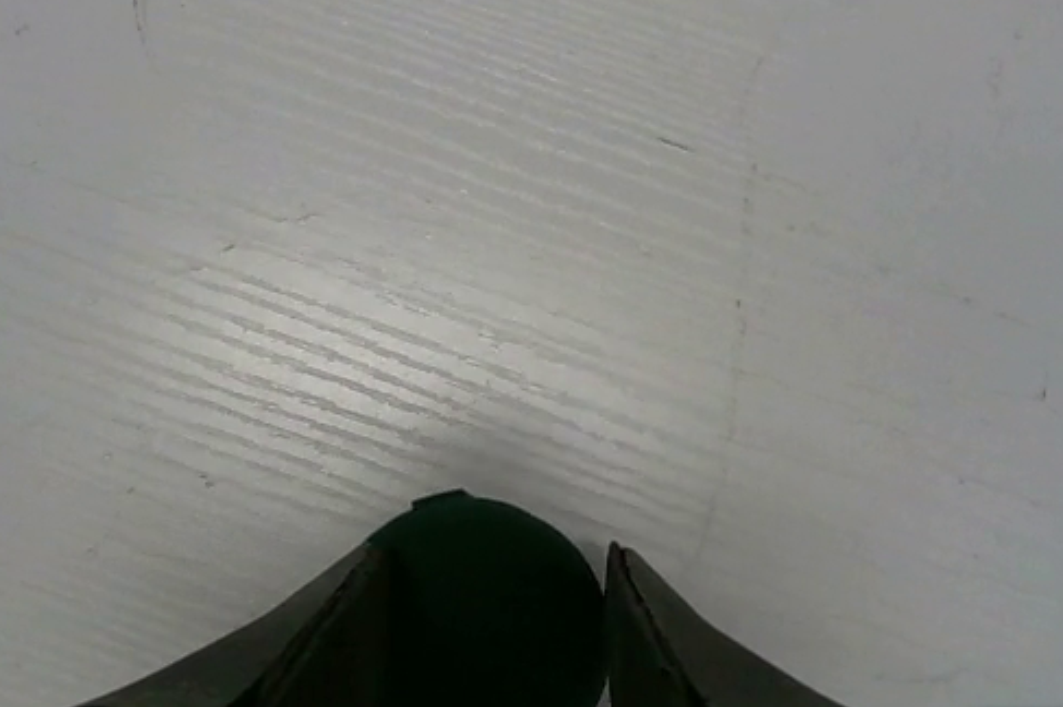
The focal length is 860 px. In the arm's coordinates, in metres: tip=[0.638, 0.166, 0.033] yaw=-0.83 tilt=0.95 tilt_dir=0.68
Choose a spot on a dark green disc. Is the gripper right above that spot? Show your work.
Dark green disc: pixel (498, 660)
Going straight down, the gripper lands at: (494, 565)
Error right in the picture: about 0.001 m
Error up in the picture: about -0.017 m
Picture right, in the arm's axes = (cos(yaw), sin(yaw)) = (cos(-0.83), sin(-0.83)) = (0.675, -0.738)
Picture up, in the arm's axes = (-sin(yaw), cos(yaw)) = (0.738, 0.675)
Move = error right * picture right + error up * picture up = 0.001 * (0.675, -0.738) + (-0.017) * (0.738, 0.675) = (-0.012, -0.012) m
New position = tip + move = (0.638, 0.166) + (-0.012, -0.012) = (0.626, 0.154) m
Length of the move = sqrt((-0.012)^2 + (-0.012)^2) = 0.017 m
Lined up (within 0.02 m)? 0.017 < 0.02, so yes
